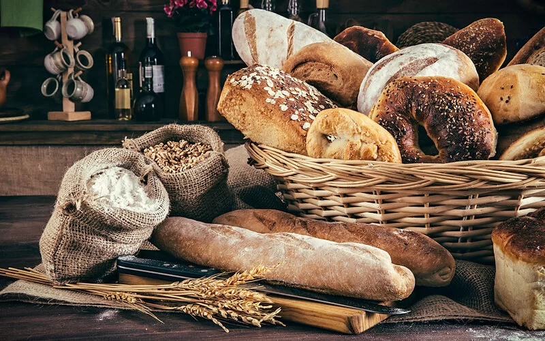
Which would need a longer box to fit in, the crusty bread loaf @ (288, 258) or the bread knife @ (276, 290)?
the bread knife

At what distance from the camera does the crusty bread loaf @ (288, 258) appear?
93.6 cm

